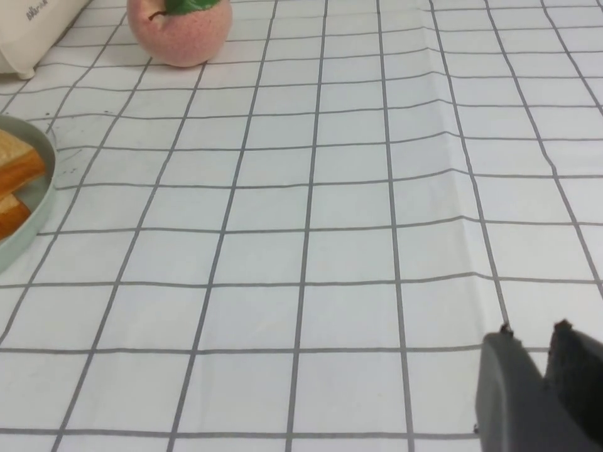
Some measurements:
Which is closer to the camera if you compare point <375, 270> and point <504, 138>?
point <375, 270>
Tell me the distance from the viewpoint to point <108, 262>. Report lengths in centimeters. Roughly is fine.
32 centimetres
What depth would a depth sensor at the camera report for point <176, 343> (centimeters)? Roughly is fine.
28 centimetres
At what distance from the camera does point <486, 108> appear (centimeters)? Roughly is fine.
40 centimetres
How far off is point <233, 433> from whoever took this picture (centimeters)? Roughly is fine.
24 centimetres
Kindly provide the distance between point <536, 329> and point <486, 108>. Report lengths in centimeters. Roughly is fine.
19 centimetres
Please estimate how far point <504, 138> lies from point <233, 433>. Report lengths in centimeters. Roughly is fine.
25 centimetres
